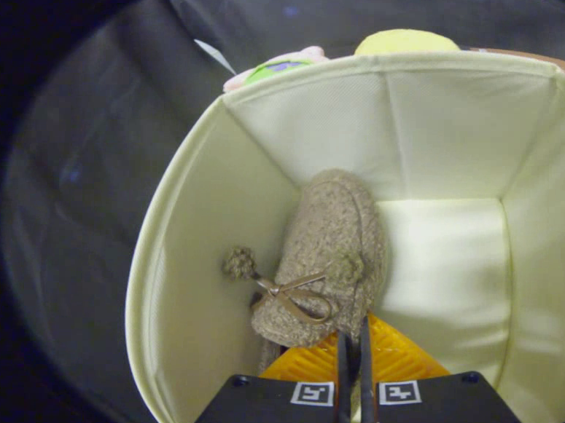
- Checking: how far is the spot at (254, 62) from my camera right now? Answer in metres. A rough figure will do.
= 0.62
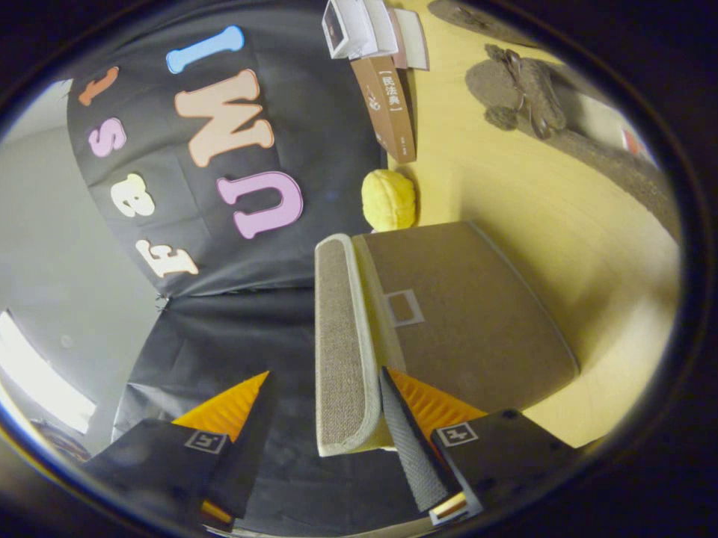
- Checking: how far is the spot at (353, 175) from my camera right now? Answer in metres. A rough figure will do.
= 0.83
